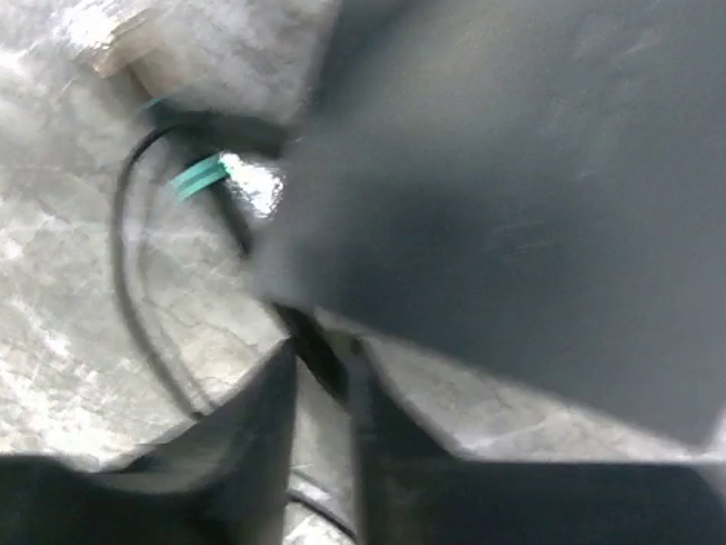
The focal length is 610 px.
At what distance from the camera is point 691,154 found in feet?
0.350

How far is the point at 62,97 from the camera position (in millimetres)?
143

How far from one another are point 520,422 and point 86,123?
12.9 cm

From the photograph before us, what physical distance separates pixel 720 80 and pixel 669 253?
3.0cm

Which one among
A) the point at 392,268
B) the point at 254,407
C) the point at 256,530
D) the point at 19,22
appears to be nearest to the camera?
the point at 256,530

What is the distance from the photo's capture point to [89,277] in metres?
0.153

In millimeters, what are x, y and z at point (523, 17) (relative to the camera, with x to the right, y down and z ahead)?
(28, -44, 106)

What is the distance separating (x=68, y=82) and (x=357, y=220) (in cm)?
8.2

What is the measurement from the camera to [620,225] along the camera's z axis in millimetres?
110

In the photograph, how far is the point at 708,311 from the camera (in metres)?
0.112

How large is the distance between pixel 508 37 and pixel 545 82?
10mm

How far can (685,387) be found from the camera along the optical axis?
0.116 metres

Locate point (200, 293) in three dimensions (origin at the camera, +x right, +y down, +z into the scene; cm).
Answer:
(-4.1, 0.5, 15.1)

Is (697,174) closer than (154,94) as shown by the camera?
Yes

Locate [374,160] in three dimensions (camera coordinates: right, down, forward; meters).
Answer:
(0.002, -0.021, 0.114)

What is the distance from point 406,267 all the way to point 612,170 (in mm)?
41

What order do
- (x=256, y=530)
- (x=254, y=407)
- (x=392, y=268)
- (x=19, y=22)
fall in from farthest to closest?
(x=19, y=22) > (x=392, y=268) > (x=254, y=407) > (x=256, y=530)

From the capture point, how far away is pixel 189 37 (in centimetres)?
13.7

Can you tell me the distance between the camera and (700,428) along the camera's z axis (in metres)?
0.118

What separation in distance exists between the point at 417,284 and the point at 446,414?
1.94 inches

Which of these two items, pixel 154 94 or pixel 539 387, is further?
pixel 154 94

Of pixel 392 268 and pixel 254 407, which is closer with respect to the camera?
pixel 254 407

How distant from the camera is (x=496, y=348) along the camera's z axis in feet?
0.390
